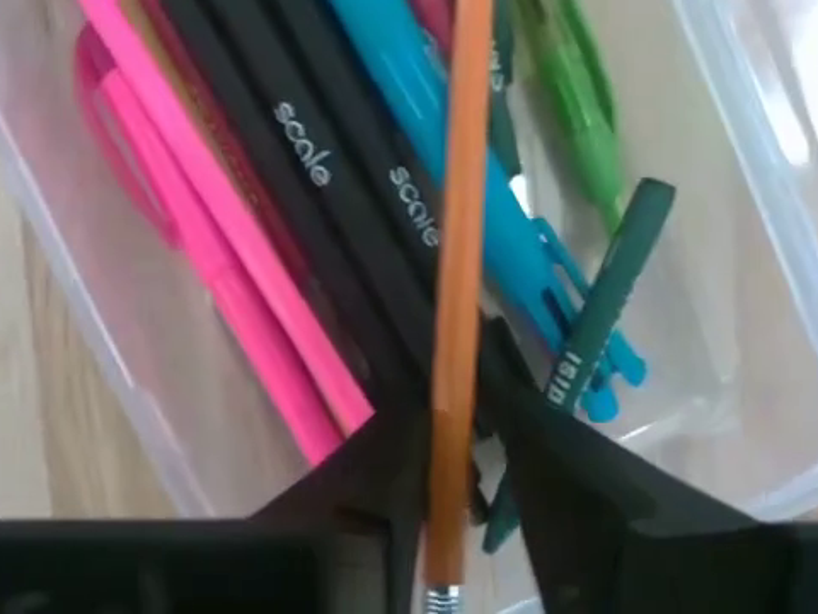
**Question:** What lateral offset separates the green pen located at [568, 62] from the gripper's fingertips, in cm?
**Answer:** 2.4 centimetres right.

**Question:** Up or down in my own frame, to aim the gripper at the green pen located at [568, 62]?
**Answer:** The gripper should go up.

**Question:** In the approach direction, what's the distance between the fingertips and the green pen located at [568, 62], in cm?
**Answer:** I'd say 4.1 centimetres.

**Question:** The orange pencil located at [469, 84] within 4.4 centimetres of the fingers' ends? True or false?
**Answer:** false

